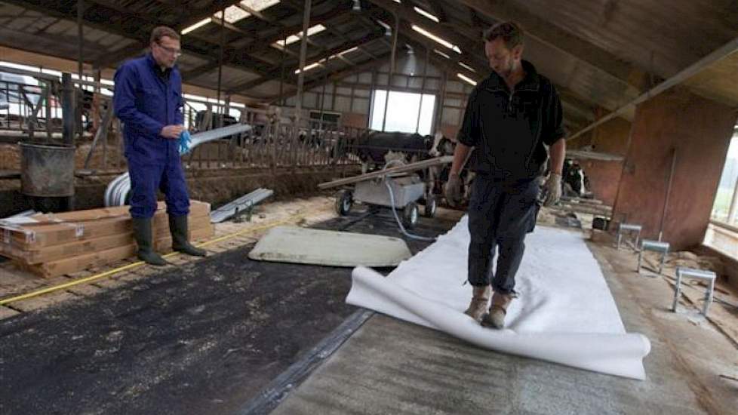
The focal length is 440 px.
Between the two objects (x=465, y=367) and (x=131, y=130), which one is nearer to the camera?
(x=465, y=367)

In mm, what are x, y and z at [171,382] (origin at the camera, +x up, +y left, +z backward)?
(-675, 760, -1701)

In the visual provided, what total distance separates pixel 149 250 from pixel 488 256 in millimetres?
2305

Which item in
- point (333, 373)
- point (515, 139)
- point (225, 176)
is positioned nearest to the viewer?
point (333, 373)

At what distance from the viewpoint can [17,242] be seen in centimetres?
259

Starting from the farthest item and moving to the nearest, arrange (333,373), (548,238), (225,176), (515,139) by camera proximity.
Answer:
1. (225,176)
2. (548,238)
3. (515,139)
4. (333,373)

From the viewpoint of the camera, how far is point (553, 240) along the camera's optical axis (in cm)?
459

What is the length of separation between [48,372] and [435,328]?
5.38ft

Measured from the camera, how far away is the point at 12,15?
10391mm

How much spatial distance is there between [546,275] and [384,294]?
1.45 meters

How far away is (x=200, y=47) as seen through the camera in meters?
14.5

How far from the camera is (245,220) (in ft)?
16.0

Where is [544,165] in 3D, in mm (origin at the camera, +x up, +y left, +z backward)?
(202, -845, -2129)

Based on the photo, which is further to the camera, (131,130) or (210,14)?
(210,14)

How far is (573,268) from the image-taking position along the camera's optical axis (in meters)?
3.50

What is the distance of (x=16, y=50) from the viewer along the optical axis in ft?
39.3

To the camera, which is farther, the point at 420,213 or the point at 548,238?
the point at 420,213

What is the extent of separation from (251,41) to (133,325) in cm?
1449

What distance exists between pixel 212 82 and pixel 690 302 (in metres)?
17.3

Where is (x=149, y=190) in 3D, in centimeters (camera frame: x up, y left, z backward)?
(11, 148, -299)

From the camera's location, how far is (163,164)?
10.2 ft

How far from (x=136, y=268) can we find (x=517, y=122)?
2529 mm

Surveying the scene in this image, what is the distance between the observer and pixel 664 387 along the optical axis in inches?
71.5
